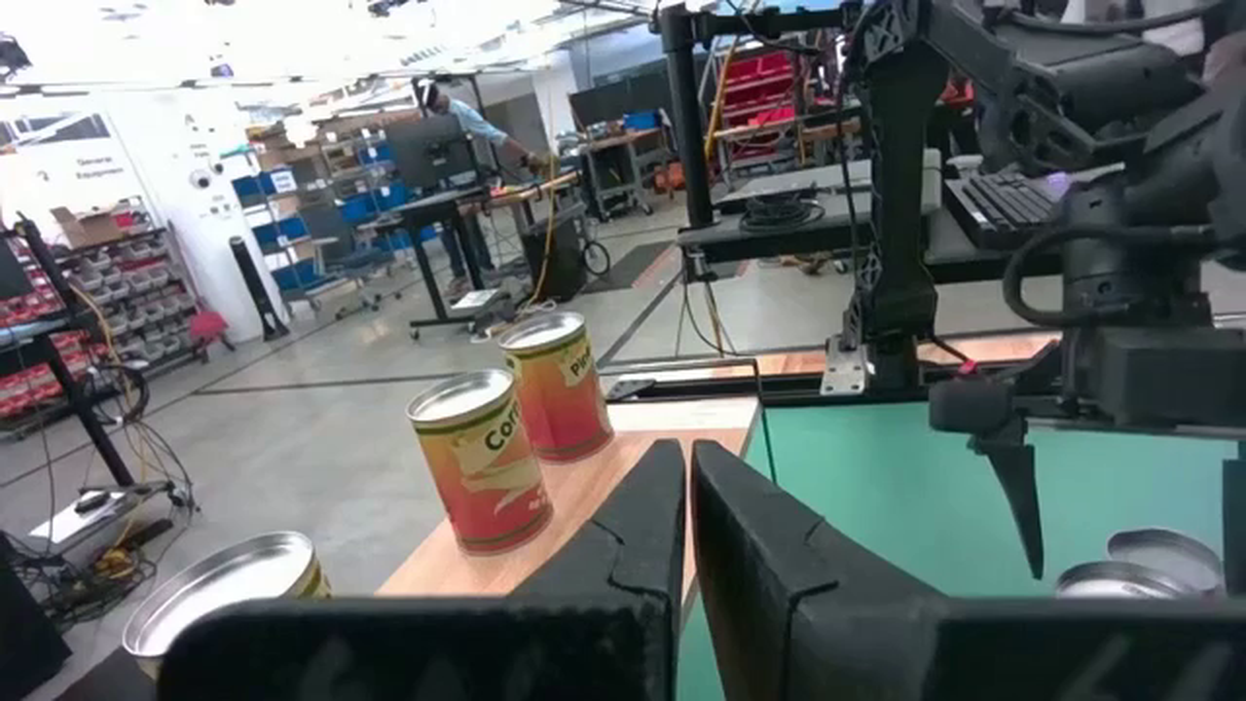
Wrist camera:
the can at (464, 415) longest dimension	11.4 cm
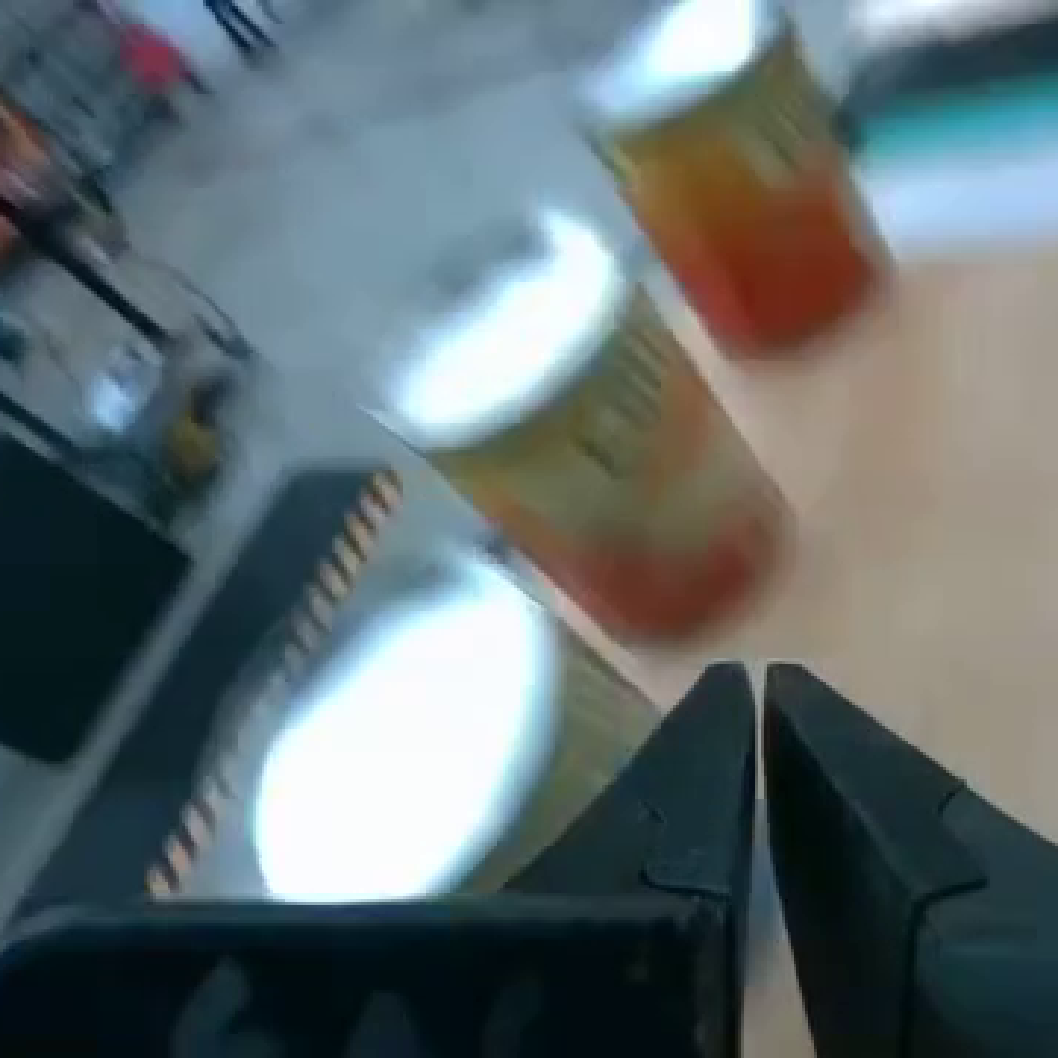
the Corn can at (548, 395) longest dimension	10.9 cm
